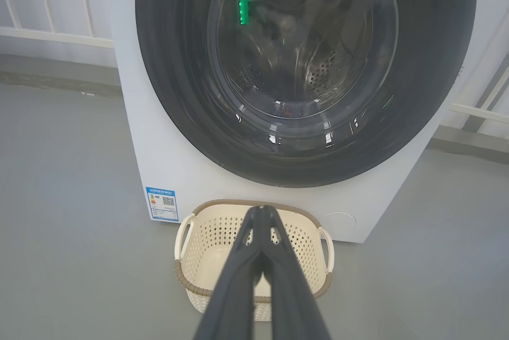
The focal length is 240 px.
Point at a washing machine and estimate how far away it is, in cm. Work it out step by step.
Pixel: (289, 93)
Endpoints: (128, 121), (439, 121)
Size in pixels = 439 - 128 = 311 px
Actual size ~ 55.6 cm
Distance = focal length * actual size / size in pixels = 240 * 55.6 / 311 = 42.9 cm
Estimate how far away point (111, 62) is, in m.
1.063
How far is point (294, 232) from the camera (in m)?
0.556
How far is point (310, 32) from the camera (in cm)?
36.8
